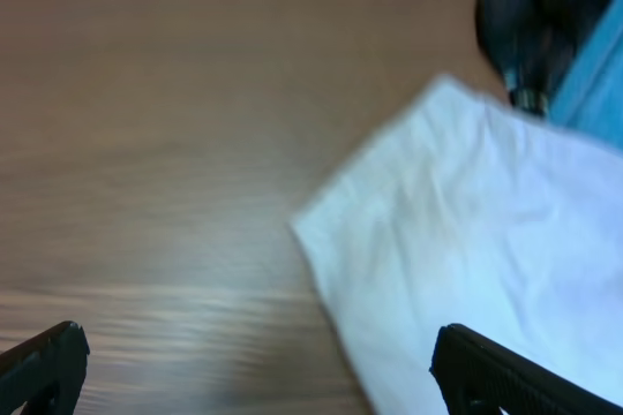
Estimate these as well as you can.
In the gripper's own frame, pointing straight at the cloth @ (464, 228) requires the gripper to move down.
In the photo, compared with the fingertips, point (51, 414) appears lower.
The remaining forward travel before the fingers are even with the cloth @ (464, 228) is 0.153 m.
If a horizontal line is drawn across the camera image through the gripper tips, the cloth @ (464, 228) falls above it.
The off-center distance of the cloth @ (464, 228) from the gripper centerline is 0.138 m to the right.
